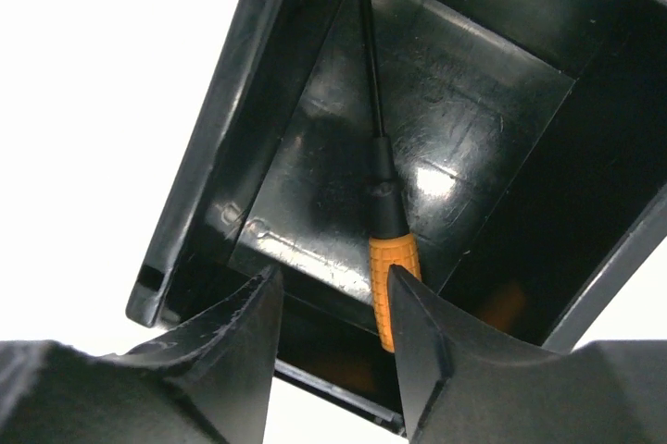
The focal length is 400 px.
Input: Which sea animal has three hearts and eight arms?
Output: An octopus has three hearts and eight arms.
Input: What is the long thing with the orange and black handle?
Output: It looks like a screwdriver with a thin dark shaft.
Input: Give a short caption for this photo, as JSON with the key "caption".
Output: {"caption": "A robot gripper above a black tray holding an orange-handled screwdriver"}
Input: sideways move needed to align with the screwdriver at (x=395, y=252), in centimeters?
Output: right: 2.7
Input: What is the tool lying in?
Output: a black plastic tray
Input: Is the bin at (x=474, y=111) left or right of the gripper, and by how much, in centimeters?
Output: right: 5.9
